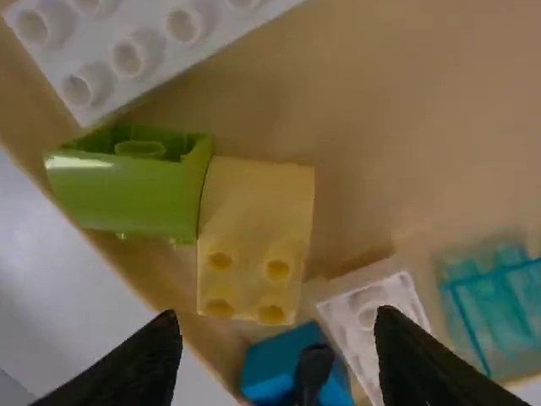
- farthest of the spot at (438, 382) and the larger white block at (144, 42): larger white block at (144, 42)
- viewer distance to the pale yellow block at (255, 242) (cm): 9.5
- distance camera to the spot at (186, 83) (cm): 9.6
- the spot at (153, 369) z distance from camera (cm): 7.5
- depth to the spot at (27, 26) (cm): 8.5
